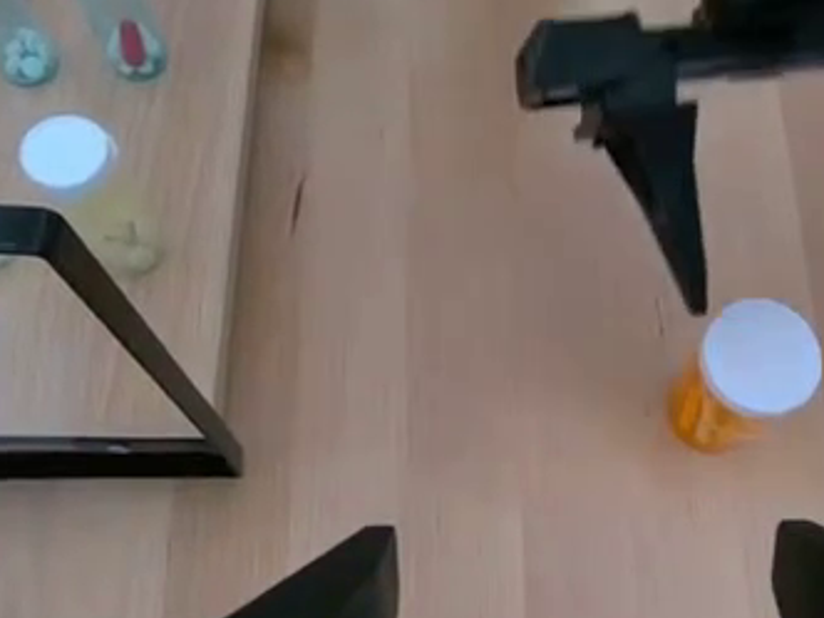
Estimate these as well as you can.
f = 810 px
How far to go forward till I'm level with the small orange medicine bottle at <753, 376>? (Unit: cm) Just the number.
18.5
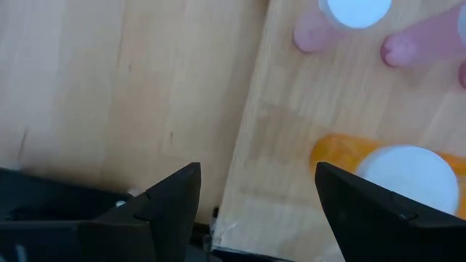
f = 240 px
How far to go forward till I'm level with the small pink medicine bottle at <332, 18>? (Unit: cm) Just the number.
7.2
